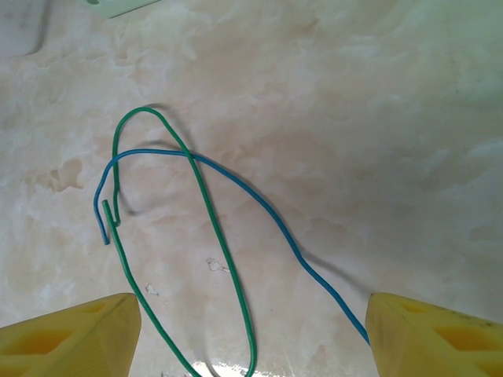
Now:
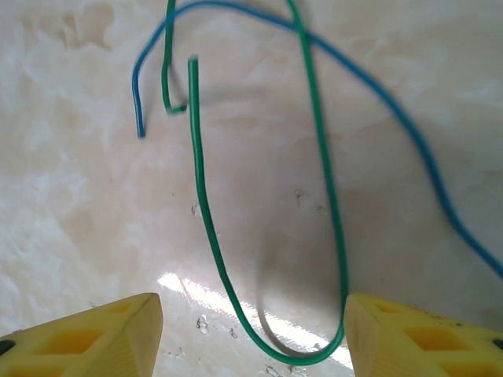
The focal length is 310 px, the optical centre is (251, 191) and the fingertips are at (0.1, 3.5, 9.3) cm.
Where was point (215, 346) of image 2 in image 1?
out of view
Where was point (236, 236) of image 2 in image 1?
[177, 301]
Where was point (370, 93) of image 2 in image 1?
[236, 185]
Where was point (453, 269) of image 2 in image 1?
[309, 293]
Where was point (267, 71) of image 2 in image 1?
[177, 183]
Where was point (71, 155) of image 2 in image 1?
[63, 267]
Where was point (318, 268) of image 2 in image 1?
[231, 311]
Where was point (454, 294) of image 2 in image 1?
[315, 310]
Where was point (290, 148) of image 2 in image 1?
[198, 231]
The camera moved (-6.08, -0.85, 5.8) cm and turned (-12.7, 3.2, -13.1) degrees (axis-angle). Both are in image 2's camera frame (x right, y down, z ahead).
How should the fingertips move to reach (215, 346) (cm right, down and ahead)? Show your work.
Same point in image 1: out of view, so can't triangulate
Estimated depth: about 14.3 cm
Right of the camera = (x - centre x) * depth / focal length = (215 - 251) * 14.3 / 310 = -1.7 cm
Down from the camera = (y - centre y) * depth / focal length = (346 - 191) * 14.3 / 310 = 7.2 cm
From the fingertips = (right, down, depth) - fingertips = (-1.7, 7.2, 14.3) - (0.1, 3.5, 9.3) = (-1.8, 3.7, 5.0) cm
Between the fingers? no
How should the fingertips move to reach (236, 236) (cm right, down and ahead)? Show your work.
Same point in image 1: (177, 301)
Lens distortion: small
Without the rotation = (177, 301) rotated by (12.7, -3.2, 13.1) degrees = (148, 209)
Shift in x = 148 - 236 = -88 px
Pixels from centre = 148 - 251 = -103 px
Depth = (focal length * move right - pixels from centre * move ahead) / shift = (310 * (-6.08) - (-103) * 5.8) / (-88) = (-1884.8 - (-597.4)) / (-88) = -1287.4 / (-88) = 14.6 cm
Right of the camera = (x - centre x) * depth / focal length = (236 - 251) * 14.6 / 310 = -0.7 cm
Down from the camera = (y - centre y) * depth / focal length = (236 - 191) * 14.6 / 310 = 2.1 cm
From the fingertips = (right, down, depth) - fingertips = (-0.7, 2.1, 14.6) - (0.1, 3.5, 9.3) = (-0.8, -1.4, 5.3) cm
Between the fingers? no
